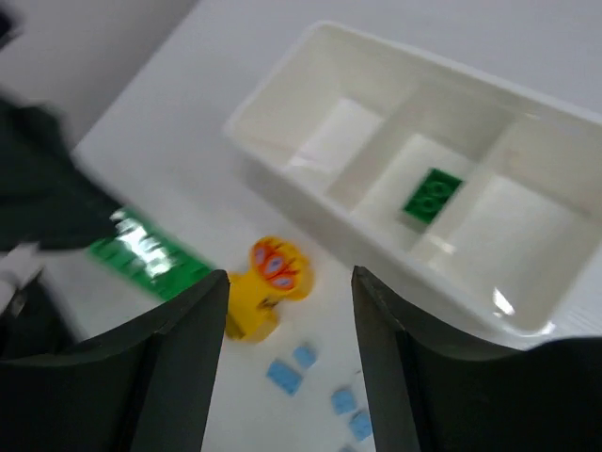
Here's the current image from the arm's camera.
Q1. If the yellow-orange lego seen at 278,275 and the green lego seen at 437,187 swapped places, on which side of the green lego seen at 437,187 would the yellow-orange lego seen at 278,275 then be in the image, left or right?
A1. right

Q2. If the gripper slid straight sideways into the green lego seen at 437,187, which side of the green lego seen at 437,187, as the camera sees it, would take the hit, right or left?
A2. left

